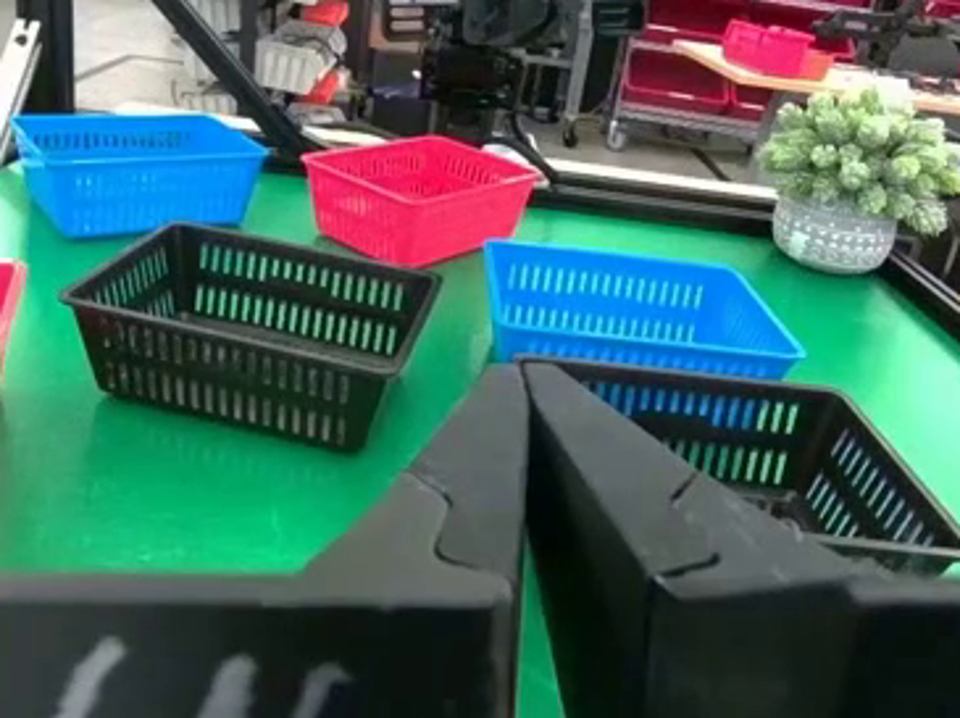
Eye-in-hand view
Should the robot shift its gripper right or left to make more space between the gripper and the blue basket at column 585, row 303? left
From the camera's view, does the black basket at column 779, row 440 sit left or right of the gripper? right
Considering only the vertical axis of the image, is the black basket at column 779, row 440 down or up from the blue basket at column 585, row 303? down
